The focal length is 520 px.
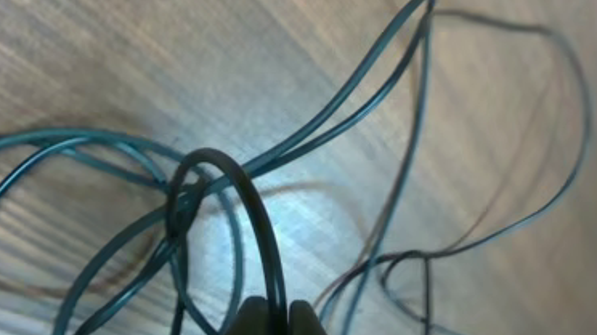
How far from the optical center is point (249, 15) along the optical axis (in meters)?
0.226

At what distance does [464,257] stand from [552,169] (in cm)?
11.8

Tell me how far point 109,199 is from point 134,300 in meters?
0.053

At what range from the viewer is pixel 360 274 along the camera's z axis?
13.17 inches

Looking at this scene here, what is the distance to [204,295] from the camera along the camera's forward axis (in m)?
0.263

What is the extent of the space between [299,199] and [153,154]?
0.090m

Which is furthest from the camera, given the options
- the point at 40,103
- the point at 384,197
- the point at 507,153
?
the point at 507,153

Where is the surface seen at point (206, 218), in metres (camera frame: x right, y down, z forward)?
(-0.044, 0.024, 0.248)

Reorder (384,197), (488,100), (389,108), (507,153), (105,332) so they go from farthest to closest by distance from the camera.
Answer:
(507,153) → (488,100) → (384,197) → (389,108) → (105,332)

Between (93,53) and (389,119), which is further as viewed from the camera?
(389,119)

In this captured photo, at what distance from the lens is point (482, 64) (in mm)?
339

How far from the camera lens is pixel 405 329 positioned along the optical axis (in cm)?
38.7

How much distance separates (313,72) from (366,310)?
0.173m

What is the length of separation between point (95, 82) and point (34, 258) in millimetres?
75

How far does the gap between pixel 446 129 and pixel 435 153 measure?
17mm

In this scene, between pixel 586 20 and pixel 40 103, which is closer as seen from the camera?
pixel 40 103

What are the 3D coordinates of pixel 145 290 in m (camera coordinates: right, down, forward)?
(-0.071, 0.057, 0.241)

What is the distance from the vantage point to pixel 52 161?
0.196 meters

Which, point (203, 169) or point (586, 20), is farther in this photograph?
point (586, 20)

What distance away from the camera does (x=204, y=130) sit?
0.232 metres

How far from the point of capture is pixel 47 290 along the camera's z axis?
213 mm

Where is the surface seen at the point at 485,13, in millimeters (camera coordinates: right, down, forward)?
(117, -96, 324)

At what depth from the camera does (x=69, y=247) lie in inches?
8.35
